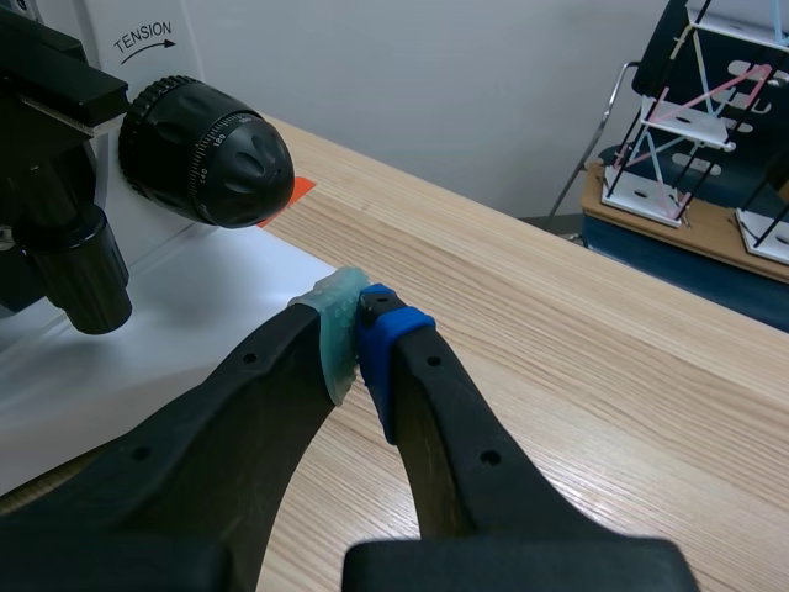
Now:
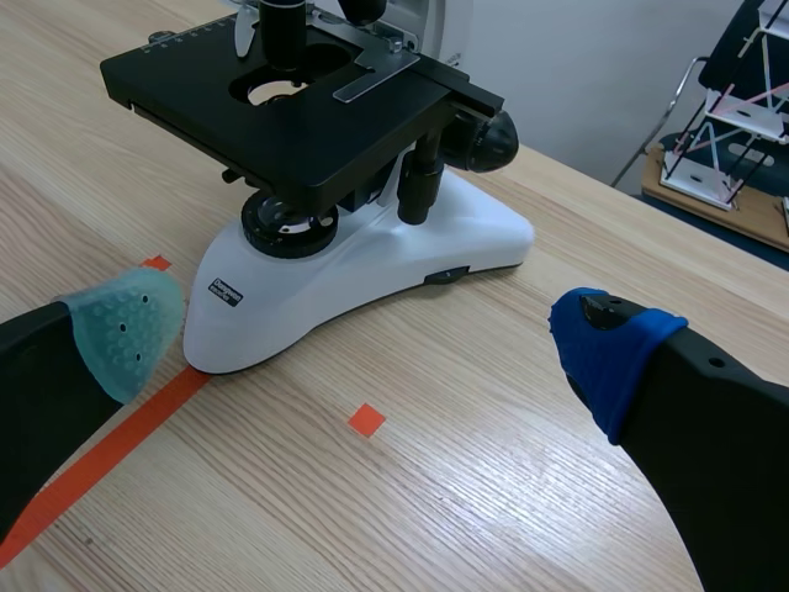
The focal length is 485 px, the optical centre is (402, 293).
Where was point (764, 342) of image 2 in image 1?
[737, 437]
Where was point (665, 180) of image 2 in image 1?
[606, 198]
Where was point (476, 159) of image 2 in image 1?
[208, 207]
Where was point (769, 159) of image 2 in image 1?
[716, 168]
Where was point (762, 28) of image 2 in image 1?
[692, 24]
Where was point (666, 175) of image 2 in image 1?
[607, 193]
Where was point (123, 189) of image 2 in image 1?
out of view
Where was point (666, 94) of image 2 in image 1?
[600, 105]
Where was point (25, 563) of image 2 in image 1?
out of view
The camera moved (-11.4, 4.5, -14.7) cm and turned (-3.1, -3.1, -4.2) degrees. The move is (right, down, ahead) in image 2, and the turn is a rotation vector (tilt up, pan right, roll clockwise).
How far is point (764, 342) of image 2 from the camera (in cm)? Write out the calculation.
Same point in image 1: (737, 437)
Lens distortion: small
Without the rotation = (737, 437) rotated by (3.1, 3.1, 4.2) degrees = (760, 439)
Parallax in y = 439 - 342 = 97 px
Pixels from centre = 439 - 293 = 146 px
Depth = (focal length * move down - pixels from centre * move ahead) / parallax = (485 * 4.5 - 146 * (-14.7)) / 97 = (2182.5 - (-2146.2)) / 97 = 4328.7 / 97 = 44.6 cm
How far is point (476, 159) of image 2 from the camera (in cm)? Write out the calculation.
Same point in image 1: (208, 207)
Lens distortion: small
Without the rotation = (208, 207) rotated by (3.1, 3.1, 4.2) degrees = (243, 169)
Parallax in x = 243 - 476 = -233 px
Pixels from centre = 243 - 402 = -159 px
Depth = (focal length * move right - pixels from centre * move ahead) / parallax = (485 * (-11.4) - (-159) * (-14.7)) / (-233) = (-5529 - 2337.3) / (-233) = -7866.3 / (-233) = 33.8 cm
